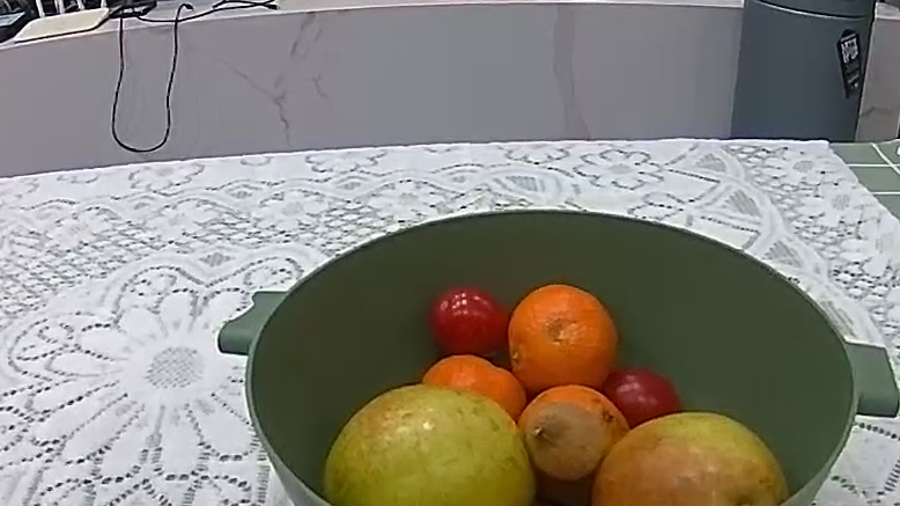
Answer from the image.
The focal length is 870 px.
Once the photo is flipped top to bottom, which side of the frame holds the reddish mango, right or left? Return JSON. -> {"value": "right"}
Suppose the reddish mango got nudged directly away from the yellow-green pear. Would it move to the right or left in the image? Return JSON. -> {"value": "right"}
